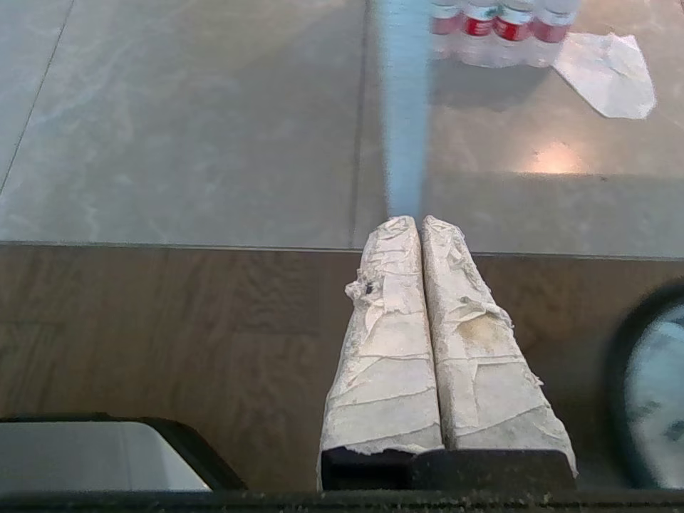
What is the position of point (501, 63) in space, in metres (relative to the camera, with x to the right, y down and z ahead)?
(0.290, -0.351, 0.816)

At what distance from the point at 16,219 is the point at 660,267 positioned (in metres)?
1.040

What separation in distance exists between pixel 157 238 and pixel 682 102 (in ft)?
3.061

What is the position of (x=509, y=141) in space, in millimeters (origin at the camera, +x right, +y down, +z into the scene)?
(285, -196, 765)

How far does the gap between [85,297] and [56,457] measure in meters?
0.377

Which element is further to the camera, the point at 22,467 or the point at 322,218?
the point at 322,218

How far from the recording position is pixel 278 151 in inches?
31.42

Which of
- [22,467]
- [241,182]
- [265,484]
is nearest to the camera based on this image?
[22,467]

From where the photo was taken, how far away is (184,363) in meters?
0.685

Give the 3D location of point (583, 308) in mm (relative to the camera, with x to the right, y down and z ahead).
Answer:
(357, 77, 652)

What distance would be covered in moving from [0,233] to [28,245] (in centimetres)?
5.8

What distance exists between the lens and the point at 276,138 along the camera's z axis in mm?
808

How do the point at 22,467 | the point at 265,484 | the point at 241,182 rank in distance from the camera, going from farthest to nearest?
1. the point at 241,182
2. the point at 265,484
3. the point at 22,467

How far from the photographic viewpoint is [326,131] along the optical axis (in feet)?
2.633

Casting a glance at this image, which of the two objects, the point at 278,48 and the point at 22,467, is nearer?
the point at 22,467

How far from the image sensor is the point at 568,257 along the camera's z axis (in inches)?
26.80

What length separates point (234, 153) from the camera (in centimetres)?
80.6

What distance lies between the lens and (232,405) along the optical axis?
0.656 m

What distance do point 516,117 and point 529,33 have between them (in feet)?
0.459

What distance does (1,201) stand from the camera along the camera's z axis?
0.819 m

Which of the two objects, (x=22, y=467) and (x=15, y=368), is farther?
(x=15, y=368)

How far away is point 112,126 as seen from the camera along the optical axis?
85.5 cm

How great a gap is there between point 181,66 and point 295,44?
0.718 feet
